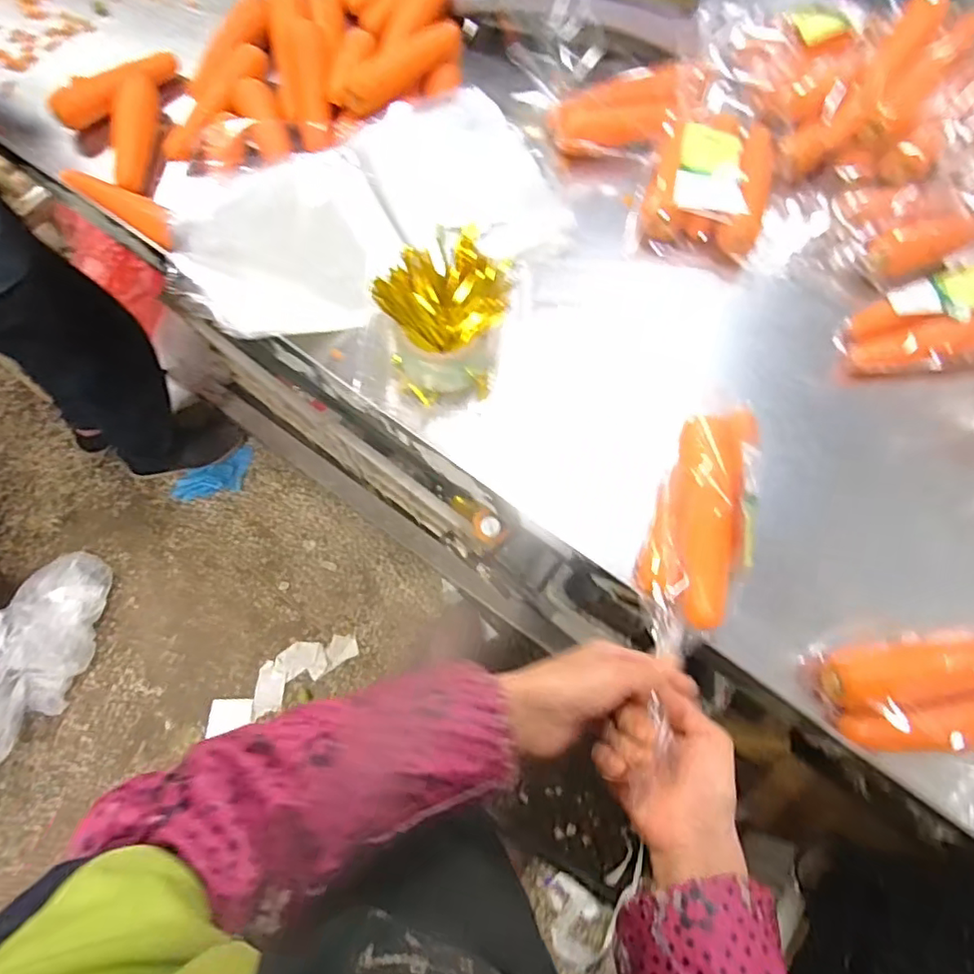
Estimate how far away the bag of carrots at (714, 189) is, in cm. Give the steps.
Endpoints: (726, 115), (693, 247)
Physical size ≈ 15.0 cm
Size in the image = √((726 - 693)² + (247 - 115)²) = 136 px
Focal length ≈ 590 px
Distance from the camera = focal length · physical size / size in the image = 590 · 15.0 / 136 = 65.1 cm
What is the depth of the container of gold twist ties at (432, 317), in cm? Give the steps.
Endpoints: (442, 228), (442, 401)
Physical size ≈ 16.6 cm
Size in the image = 401 - 228 = 173 px
Distance from the camera = focal length · physical size / size in the image = 590 · 16.6 / 173 = 56.6 cm
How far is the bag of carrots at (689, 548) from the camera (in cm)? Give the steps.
Endpoints: (741, 408), (663, 657)
Physical size ≈ 21.1 cm
Size in the image = √((741 - 663)² + (657 - 408)²) = 261 px
Distance from the camera = focal length · physical size / size in the image = 590 · 21.1 / 261 = 47.7 cm
